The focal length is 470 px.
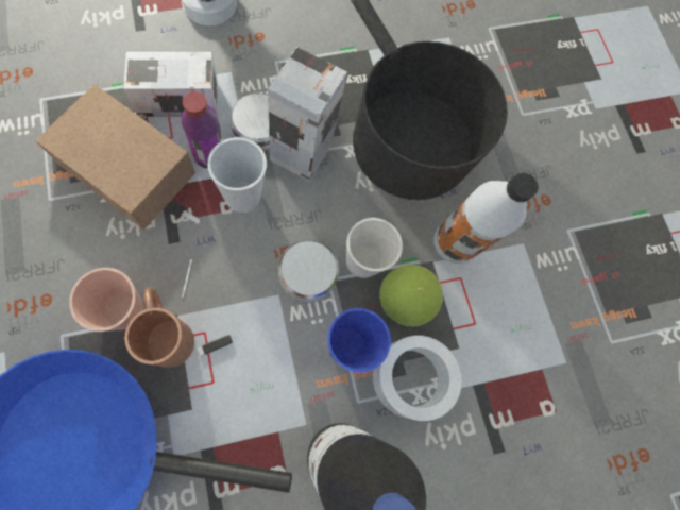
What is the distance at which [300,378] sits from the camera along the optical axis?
0.649 metres

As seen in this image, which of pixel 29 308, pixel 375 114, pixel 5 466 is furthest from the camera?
pixel 375 114

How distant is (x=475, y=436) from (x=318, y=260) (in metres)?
0.319

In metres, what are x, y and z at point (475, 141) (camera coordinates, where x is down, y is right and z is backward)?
(-0.177, 0.211, -0.764)

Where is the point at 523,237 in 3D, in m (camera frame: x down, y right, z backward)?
(-0.027, 0.278, -0.750)

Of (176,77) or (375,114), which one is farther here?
(375,114)

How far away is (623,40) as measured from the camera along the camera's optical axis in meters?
0.880

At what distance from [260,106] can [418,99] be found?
10.27 inches

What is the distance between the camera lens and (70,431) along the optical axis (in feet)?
1.928

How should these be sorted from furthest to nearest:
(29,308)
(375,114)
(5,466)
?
(375,114), (29,308), (5,466)

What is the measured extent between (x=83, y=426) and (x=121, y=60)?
0.567 m

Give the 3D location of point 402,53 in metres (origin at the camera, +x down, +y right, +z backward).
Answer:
(-0.291, 0.089, -0.695)

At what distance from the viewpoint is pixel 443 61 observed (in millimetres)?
720

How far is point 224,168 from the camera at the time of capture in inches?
25.91

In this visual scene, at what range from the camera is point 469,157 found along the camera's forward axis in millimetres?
772

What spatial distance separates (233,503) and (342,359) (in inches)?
9.09

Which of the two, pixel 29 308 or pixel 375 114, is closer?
pixel 29 308

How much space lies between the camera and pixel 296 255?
2.165 ft

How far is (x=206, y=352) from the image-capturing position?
0.632 metres

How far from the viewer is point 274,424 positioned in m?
0.628

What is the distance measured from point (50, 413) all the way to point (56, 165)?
362 millimetres

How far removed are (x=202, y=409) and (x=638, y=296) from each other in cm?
65.5

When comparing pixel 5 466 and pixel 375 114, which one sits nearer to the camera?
pixel 5 466
